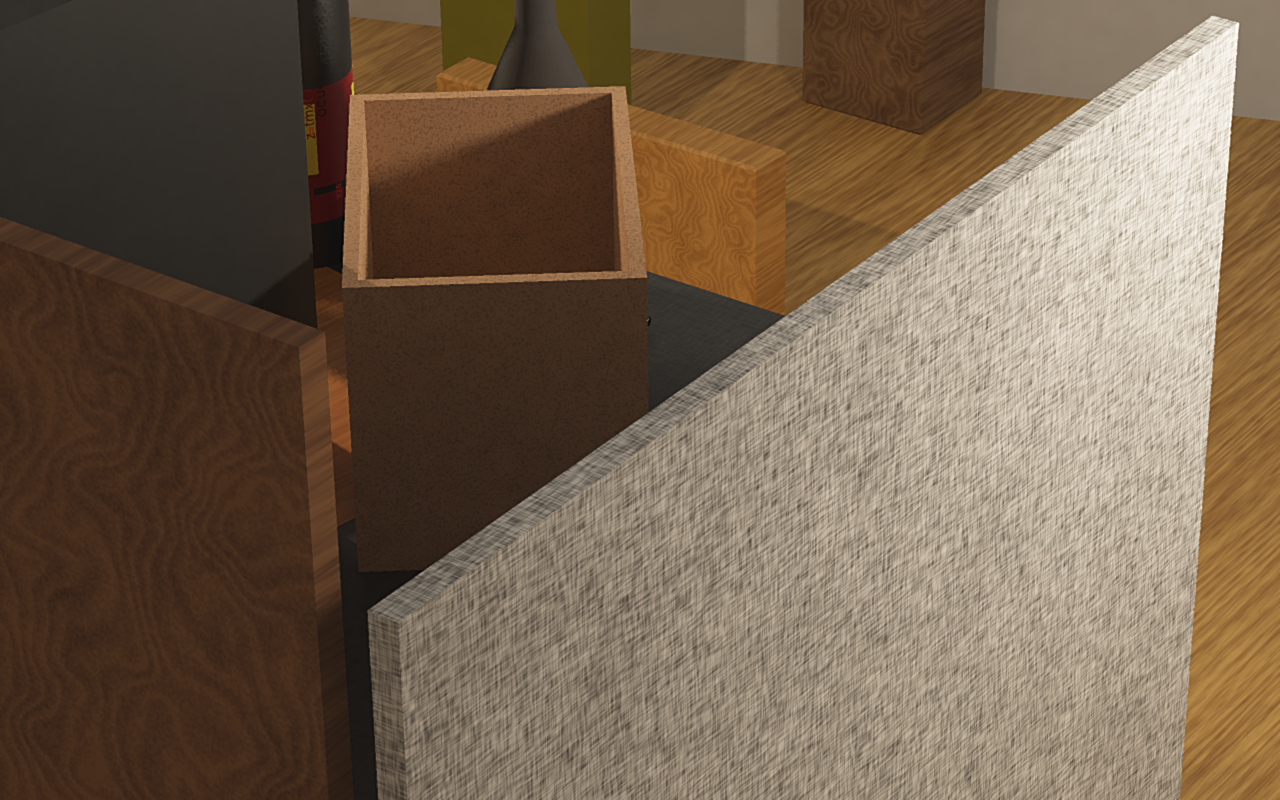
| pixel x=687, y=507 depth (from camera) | 2.0 meters |
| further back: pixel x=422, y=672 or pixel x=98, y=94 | pixel x=98, y=94 |
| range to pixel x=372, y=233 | 2.7 meters |
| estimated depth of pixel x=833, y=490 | 2.2 meters |
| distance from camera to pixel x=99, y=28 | 2.2 meters |
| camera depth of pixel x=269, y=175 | 2.4 meters |
